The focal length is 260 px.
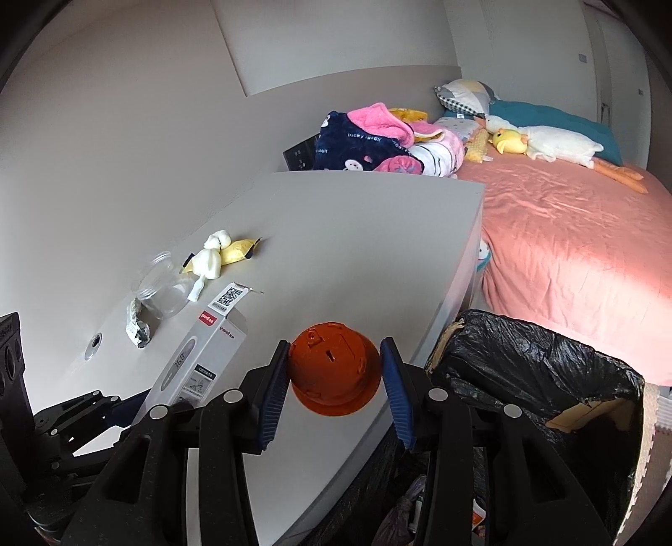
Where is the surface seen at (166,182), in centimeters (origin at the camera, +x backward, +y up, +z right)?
(-40.3, 20.0, -33.8)

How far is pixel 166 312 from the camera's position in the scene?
0.298 m

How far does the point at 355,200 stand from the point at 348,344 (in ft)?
1.035

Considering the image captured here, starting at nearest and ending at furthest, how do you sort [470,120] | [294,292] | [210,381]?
[210,381] < [294,292] < [470,120]

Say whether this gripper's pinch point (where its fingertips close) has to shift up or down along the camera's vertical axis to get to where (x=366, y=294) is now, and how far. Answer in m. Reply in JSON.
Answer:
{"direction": "up", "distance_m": 0.025}

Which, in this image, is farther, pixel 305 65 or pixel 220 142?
pixel 305 65

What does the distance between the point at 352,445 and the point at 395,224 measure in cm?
25.3

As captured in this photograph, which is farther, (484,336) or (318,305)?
(484,336)

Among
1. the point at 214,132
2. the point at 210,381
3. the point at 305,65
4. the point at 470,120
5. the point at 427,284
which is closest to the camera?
the point at 210,381

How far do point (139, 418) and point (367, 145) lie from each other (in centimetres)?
64.6

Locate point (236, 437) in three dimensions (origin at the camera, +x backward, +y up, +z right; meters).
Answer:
(-0.062, -0.045, -0.029)

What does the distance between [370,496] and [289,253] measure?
30.6cm

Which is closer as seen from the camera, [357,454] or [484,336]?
[357,454]

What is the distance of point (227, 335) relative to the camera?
150 mm

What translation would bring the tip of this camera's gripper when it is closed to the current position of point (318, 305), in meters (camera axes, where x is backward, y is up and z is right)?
(-0.121, 0.014, -0.019)

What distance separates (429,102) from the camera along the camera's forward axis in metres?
1.255

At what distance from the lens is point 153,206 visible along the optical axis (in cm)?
39.6

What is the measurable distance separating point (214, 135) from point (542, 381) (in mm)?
739

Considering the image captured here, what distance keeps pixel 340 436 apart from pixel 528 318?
0.871m

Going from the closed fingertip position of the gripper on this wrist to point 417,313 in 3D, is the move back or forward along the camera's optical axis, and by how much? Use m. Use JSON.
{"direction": "forward", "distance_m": 0.086}

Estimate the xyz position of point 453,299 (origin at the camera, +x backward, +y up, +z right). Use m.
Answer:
(-0.279, -0.019, 0.136)

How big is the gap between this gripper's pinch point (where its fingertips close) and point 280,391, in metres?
0.044

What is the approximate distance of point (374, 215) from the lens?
33.7 centimetres

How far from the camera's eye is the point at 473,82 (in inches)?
49.48

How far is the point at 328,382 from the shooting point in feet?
0.314

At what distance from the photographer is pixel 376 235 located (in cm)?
30.4

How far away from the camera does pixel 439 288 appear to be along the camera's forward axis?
0.227 m
